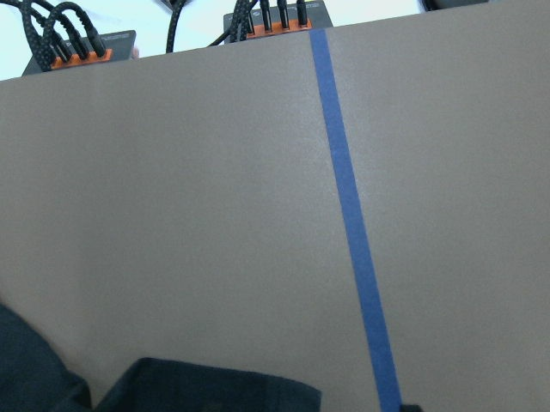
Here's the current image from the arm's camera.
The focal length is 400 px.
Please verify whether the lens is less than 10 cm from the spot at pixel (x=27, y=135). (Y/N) N
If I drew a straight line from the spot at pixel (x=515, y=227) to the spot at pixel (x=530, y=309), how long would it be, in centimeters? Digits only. 4.1
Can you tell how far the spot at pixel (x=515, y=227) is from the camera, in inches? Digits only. 8.0
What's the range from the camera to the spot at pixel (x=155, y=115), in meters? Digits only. 0.237
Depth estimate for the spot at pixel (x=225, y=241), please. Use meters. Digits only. 0.209
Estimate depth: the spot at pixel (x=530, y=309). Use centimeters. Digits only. 18.9
